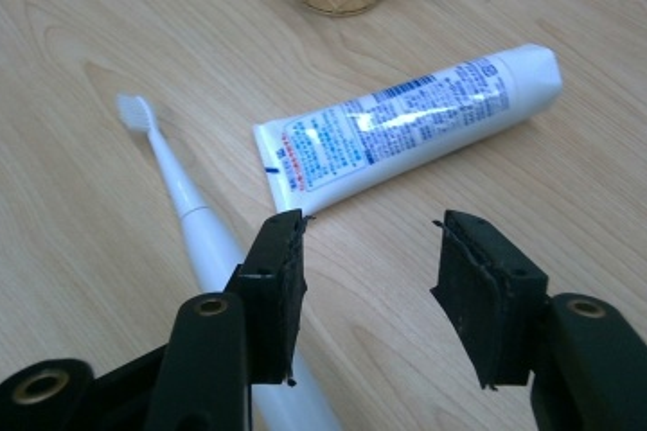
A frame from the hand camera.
Query: The tube width? In centimeters, please. Roughly is fine. Digits only.
Result: 4
Query: Need the tube's length. In centimeters, please. Roughly is fine. Digits only.
Result: 16
Query: What distance is the tube from the camera at? In centimeters, please. Roughly is fine. Digits only.
Result: 19
Query: Kindly provide the distance between the toothbrush @ (194, 223) and the tube @ (403, 123). In centimeters, please. Roughly is fine. Digits only.
Result: 11
Query: From this vantage point, how far off is the toothbrush? In centimeters, please. Roughly is fine. Digits only.
Result: 18
